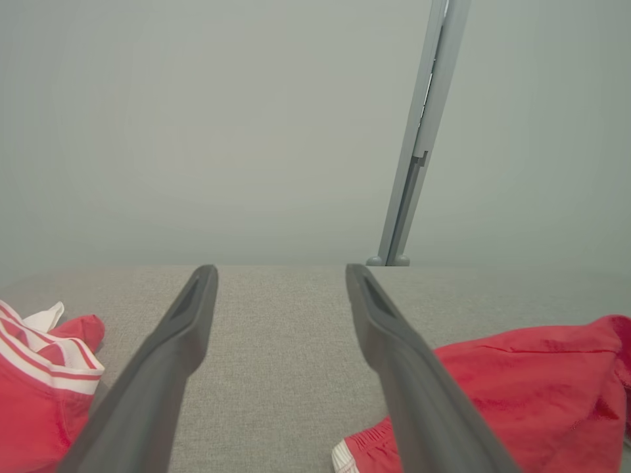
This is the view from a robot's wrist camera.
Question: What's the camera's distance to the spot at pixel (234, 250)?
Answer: 74 centimeters.

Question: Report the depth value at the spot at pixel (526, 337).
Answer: 26 centimeters.

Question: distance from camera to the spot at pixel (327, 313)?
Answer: 38 centimeters.

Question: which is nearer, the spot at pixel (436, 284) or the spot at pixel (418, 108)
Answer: The spot at pixel (436, 284).

